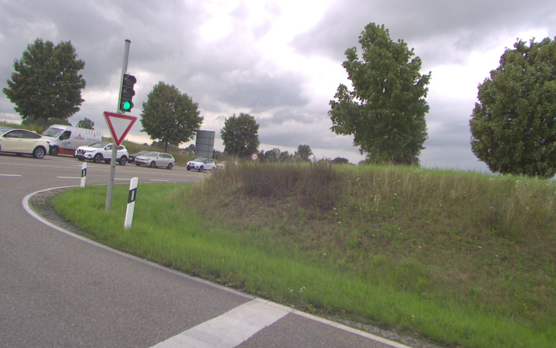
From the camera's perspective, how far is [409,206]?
27.5ft

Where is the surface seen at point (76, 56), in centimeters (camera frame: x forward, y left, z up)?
(4091, 2180, 1225)

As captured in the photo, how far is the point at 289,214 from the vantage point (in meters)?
9.01

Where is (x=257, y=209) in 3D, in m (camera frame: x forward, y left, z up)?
(9.67, 0.53, -0.86)

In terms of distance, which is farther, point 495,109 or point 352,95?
point 495,109

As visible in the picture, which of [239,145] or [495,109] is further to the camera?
[239,145]

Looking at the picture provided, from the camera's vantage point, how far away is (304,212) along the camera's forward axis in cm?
901

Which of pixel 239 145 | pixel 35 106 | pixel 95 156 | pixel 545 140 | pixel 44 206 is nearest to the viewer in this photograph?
pixel 44 206

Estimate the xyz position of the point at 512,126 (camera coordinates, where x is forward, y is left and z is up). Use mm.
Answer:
(31409, -18650, 3624)

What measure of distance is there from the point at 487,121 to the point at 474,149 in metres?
2.97

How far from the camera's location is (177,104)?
5530cm

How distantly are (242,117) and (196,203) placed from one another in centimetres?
6271

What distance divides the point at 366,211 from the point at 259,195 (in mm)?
2987

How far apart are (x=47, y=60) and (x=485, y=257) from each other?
42.8m

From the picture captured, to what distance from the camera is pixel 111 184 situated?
14.1 m

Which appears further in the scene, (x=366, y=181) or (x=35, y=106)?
(x=35, y=106)

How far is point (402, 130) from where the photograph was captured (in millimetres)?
16072

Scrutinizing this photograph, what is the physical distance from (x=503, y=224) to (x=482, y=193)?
1.06m

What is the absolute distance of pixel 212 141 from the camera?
59.3m

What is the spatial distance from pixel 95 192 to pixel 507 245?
10.7 metres

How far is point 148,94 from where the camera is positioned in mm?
56311

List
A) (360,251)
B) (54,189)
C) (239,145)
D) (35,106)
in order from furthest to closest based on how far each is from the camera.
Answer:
(239,145) > (35,106) > (54,189) > (360,251)

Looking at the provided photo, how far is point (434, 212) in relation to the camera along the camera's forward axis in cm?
800
